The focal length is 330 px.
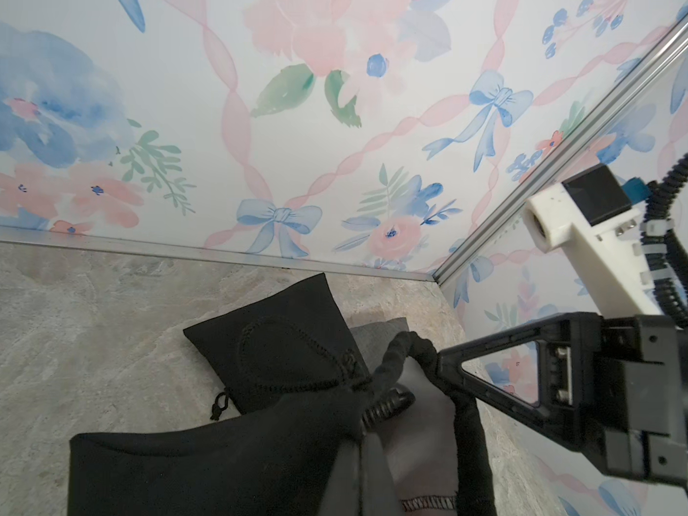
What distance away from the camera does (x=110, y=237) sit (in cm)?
46.5

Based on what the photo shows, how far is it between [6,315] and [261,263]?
304 millimetres

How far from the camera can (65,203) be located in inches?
16.26

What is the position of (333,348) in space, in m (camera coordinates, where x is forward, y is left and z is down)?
(0.428, 0.013, 0.112)

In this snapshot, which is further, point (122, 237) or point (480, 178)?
point (480, 178)

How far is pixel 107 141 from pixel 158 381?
0.840 ft

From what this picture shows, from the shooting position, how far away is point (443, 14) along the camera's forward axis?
1.321 feet

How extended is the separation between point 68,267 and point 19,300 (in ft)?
0.184

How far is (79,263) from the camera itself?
0.409m

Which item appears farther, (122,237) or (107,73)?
(122,237)

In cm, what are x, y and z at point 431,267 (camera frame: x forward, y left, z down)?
(85.4, -23.3, 2.4)

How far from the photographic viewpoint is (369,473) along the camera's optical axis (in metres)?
0.075

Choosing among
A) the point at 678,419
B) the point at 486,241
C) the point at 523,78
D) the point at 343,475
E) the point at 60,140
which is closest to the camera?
the point at 343,475

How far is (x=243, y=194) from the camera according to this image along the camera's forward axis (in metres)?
0.494

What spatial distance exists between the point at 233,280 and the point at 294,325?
151 millimetres

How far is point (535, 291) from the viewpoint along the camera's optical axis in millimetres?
702

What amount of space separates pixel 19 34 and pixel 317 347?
1.282ft

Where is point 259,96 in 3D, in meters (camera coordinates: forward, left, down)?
(0.402, 0.100, -0.182)

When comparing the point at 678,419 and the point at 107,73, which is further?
the point at 107,73

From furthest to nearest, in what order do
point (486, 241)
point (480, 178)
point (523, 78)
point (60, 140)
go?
1. point (486, 241)
2. point (480, 178)
3. point (523, 78)
4. point (60, 140)

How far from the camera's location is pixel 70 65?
1.065ft

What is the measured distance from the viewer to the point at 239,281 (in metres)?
0.513

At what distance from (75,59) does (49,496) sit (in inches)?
14.19
